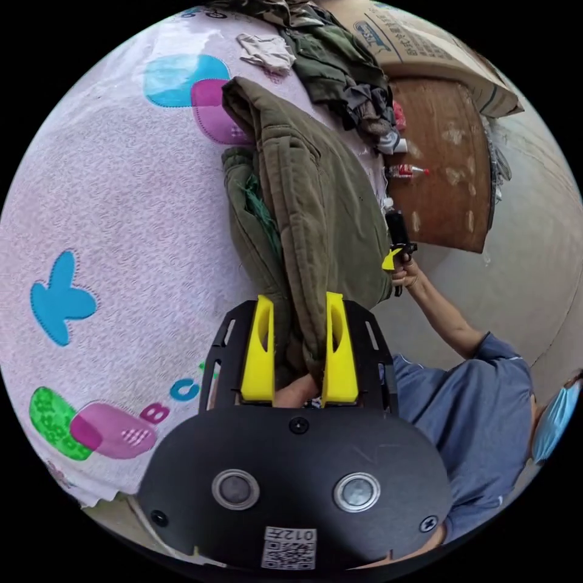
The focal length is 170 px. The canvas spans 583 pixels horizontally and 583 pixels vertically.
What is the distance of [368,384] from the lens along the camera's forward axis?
0.065 meters

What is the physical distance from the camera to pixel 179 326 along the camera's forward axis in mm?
127

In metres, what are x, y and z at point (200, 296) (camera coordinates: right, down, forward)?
(-0.081, -0.001, 0.137)

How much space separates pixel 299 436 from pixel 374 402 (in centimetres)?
3.4

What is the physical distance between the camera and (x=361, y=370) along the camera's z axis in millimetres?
70

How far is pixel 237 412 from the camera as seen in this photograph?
0.050 metres

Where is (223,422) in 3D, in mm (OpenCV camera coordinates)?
(-24, 43, 46)

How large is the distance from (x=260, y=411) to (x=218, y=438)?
0.059 ft

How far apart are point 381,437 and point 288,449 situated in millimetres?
31

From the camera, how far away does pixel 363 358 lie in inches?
2.95

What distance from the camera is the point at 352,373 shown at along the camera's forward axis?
0.069 m

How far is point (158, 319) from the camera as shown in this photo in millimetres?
113

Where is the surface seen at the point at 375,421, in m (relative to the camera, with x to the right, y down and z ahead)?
(0.028, 0.043, 0.046)

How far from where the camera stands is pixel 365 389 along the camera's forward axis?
0.206ft

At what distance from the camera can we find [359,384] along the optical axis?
0.065 m

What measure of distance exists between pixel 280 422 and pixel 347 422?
0.074ft
